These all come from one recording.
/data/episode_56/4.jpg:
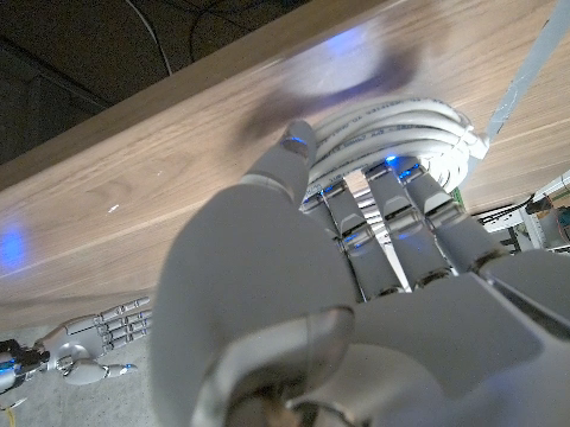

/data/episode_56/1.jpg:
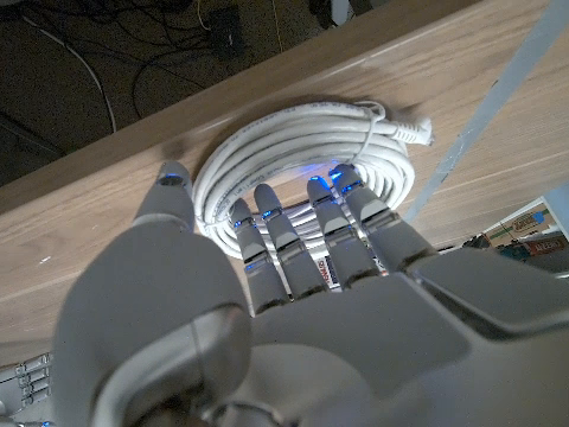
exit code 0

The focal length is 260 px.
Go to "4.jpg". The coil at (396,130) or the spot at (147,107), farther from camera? spot at (147,107)
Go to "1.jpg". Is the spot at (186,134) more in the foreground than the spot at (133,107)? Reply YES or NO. YES.
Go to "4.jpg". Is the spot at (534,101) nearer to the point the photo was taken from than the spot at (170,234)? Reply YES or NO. YES.
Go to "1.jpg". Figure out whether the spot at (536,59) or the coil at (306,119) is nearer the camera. coil at (306,119)
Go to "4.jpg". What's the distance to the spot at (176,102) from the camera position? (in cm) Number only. 17.1
